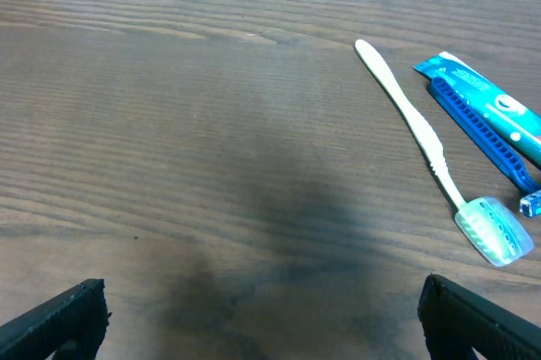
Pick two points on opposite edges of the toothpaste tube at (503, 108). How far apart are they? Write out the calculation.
Actual span ≈ 2.3 cm
Opposite edges: (490, 126), (512, 98)
Span in the image = √((512 - 490)² + (126 - 98)²) = 36 px
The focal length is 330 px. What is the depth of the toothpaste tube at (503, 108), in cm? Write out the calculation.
Distance from the camera = focal length · actual span / span in the image = 330 · 2.3 / 36 = 21.1 cm
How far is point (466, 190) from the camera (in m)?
0.204
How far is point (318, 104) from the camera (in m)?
0.242
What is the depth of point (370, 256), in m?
0.185
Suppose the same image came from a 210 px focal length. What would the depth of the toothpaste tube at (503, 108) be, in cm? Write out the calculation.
Distance from the camera = focal length · actual span / span in the image = 210 · 2.3 / 36 = 13.4 cm
